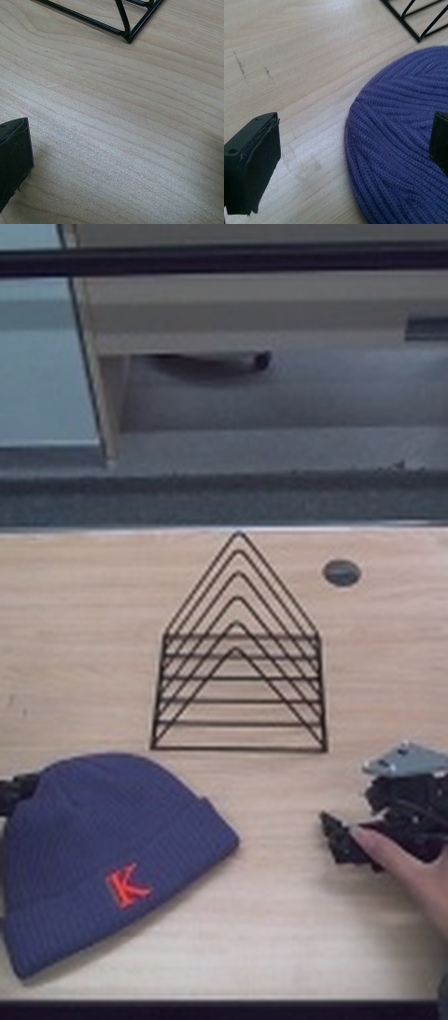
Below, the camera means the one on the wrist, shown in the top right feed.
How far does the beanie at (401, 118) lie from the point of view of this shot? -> 16.6cm or so.
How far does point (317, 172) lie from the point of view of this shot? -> 16.2cm or so.
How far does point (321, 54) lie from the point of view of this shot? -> 20.5cm or so.
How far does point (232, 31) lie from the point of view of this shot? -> 21.3cm or so.
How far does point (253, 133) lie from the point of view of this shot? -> 7.6cm or so.
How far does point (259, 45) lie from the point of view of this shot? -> 20.7cm or so.
